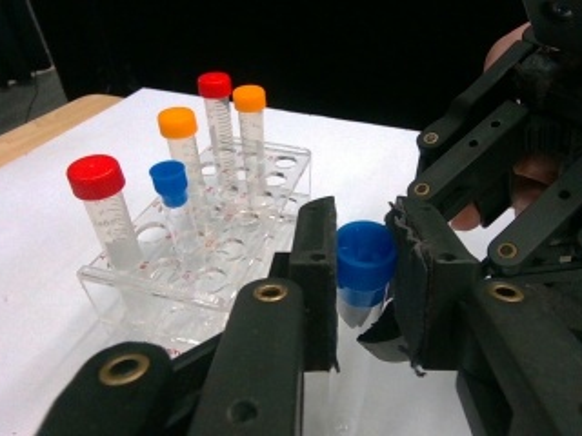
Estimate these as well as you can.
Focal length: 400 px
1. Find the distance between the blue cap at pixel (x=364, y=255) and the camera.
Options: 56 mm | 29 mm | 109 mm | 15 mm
109 mm
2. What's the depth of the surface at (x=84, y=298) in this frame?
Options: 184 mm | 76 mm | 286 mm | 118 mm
286 mm
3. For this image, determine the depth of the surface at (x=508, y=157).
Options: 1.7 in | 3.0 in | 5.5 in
5.5 in
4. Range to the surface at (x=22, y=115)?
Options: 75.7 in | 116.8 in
75.7 in
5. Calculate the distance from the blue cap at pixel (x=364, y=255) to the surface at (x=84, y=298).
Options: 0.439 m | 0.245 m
0.245 m
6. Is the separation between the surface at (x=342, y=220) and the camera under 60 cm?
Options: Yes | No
Yes
